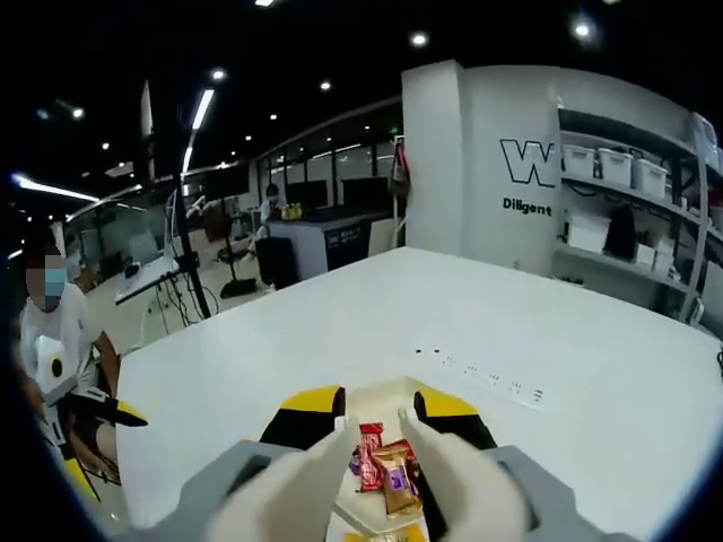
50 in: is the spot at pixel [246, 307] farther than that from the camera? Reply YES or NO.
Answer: NO
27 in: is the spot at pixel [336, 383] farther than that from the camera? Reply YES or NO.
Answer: NO
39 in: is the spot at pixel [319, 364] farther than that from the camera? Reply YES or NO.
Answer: NO
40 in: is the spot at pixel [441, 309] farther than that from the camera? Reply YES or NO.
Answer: NO
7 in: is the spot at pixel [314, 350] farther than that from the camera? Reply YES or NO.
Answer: YES
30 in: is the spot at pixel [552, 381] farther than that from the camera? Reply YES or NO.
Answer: NO
